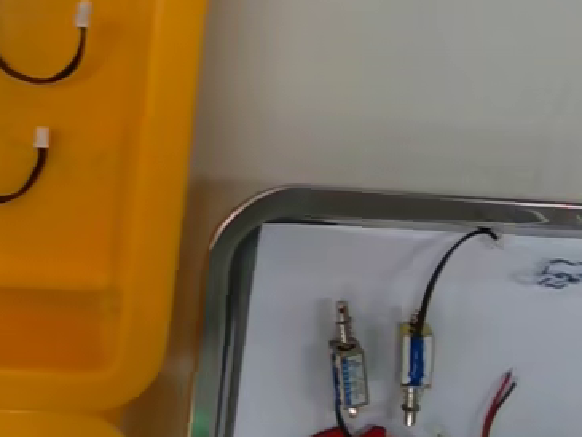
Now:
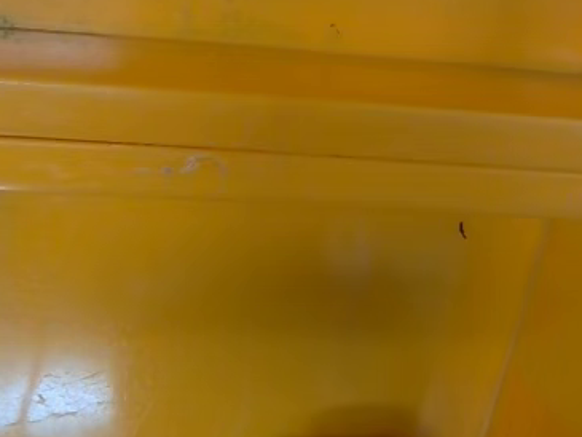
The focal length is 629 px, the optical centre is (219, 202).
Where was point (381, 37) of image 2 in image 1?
out of view
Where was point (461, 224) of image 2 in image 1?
out of view
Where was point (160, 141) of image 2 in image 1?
out of view
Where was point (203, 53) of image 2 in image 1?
out of view
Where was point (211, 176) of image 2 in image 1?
out of view
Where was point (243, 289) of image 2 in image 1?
out of view
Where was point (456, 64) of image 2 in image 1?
out of view
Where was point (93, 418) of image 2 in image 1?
out of view
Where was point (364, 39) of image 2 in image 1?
out of view
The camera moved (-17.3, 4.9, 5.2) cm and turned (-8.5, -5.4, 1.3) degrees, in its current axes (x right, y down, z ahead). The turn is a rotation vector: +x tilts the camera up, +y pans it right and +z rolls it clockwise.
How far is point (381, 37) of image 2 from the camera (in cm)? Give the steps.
In image 1: out of view, so can't triangulate
Depth ≈ 22.5 cm
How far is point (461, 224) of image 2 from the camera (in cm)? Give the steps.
In image 1: out of view, so can't triangulate
Depth ≈ 25.6 cm
